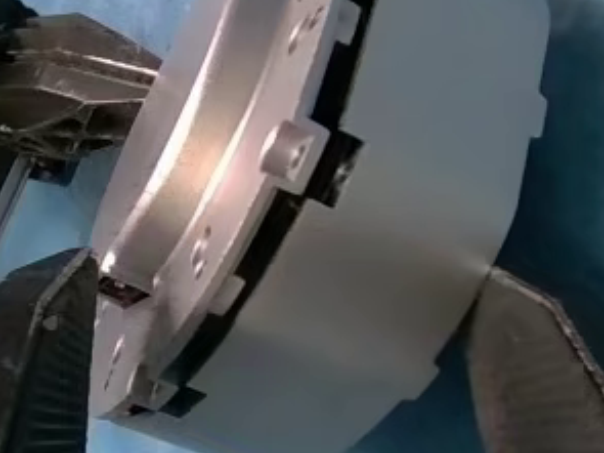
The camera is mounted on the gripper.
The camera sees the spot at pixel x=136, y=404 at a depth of 9.9cm.
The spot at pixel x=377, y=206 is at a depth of 8.9cm.
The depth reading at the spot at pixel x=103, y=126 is 17.7cm.
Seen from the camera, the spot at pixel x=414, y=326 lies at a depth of 9.4cm.
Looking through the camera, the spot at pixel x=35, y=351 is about 7.1cm away.
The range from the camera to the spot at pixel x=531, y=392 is 8.4cm.
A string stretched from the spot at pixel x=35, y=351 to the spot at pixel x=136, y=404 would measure 3.1cm.
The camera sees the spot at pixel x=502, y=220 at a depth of 9.3cm.
